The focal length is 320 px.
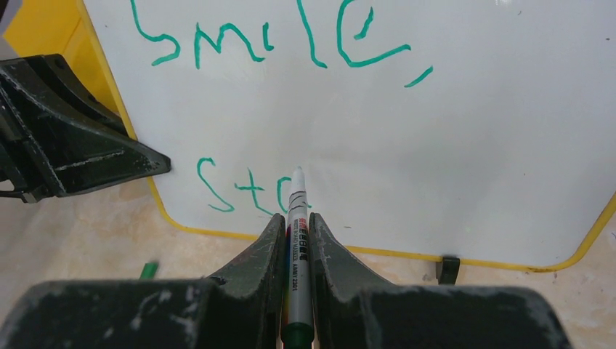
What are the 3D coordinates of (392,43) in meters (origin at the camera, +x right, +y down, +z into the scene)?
(0.046, -0.072, 0.169)

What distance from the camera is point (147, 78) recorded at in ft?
0.702

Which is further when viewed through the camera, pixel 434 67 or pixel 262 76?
pixel 262 76

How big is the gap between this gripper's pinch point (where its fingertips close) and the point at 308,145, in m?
0.082

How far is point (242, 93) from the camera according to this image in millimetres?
206

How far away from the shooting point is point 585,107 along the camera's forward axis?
166mm

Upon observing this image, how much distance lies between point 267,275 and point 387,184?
16.2 cm

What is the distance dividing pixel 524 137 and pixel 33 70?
1.106 feet

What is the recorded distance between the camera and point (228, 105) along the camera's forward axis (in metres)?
0.214

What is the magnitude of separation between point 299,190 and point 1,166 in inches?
8.48

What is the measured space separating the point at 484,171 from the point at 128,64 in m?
0.247

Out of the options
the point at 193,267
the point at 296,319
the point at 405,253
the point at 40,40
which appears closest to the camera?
the point at 296,319

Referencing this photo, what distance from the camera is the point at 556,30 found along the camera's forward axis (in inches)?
5.86

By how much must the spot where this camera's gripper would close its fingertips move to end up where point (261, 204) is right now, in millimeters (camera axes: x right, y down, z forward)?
(-35, 3, 115)

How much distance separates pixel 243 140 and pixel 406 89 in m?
0.116

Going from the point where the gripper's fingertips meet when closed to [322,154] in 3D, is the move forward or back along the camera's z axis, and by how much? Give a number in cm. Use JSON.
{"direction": "forward", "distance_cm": 7.3}

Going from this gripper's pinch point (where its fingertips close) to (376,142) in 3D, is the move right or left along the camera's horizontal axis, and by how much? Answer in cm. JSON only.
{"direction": "right", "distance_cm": 4.9}

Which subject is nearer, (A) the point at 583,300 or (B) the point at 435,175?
(B) the point at 435,175

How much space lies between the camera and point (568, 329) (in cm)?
25.7

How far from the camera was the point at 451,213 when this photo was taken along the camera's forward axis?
22.7 centimetres

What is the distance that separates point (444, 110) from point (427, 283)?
0.552 ft

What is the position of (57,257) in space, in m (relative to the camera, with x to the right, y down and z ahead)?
(-0.273, 0.088, 0.338)

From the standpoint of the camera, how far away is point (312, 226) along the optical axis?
12.7 cm

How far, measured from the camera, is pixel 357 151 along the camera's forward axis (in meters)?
0.214

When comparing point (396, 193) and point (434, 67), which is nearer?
point (434, 67)

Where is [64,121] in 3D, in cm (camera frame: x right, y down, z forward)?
(-17.5, -4.0, 22.2)

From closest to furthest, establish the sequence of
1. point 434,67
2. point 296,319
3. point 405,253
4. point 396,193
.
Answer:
point 296,319, point 434,67, point 396,193, point 405,253
